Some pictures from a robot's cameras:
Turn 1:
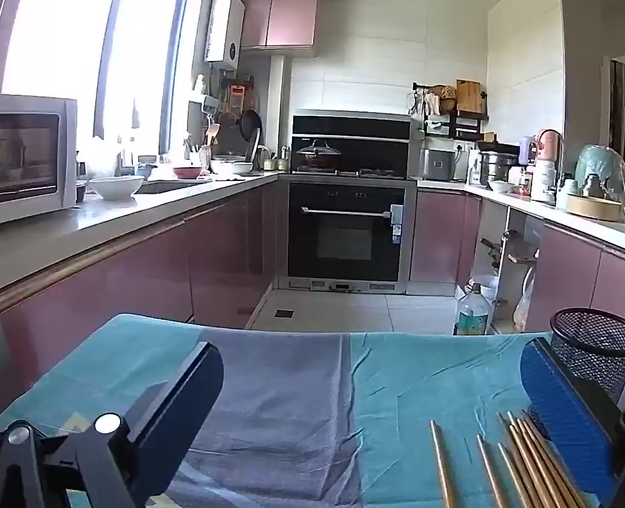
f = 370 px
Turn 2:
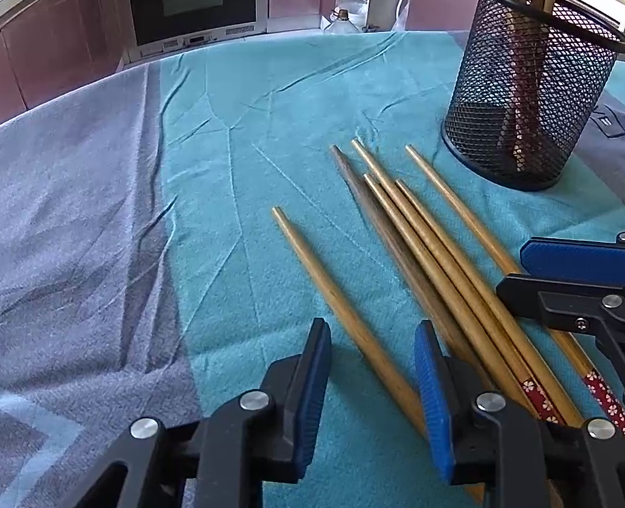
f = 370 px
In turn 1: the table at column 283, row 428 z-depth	26 cm
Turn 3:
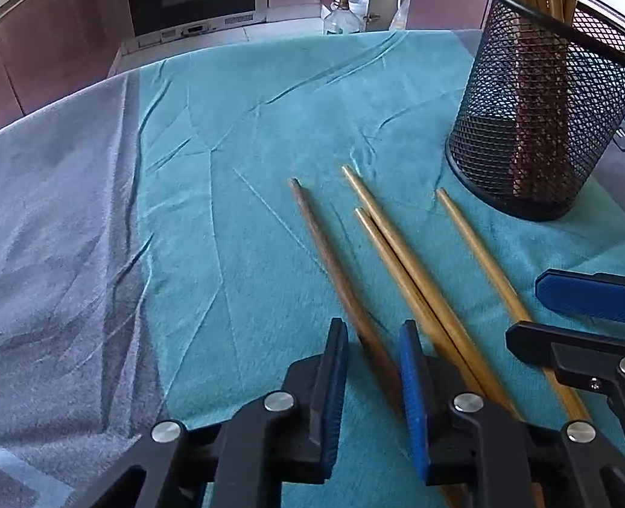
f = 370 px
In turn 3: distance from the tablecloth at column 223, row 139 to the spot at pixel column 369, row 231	9 cm
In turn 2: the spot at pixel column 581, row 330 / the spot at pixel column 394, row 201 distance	10 cm
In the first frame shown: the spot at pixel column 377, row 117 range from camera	251 cm
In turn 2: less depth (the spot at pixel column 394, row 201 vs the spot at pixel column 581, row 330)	the spot at pixel column 581, row 330
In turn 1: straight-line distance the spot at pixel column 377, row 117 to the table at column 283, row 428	256 cm
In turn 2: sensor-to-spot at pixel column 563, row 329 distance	10 cm
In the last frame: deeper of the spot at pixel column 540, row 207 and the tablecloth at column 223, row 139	the tablecloth at column 223, row 139
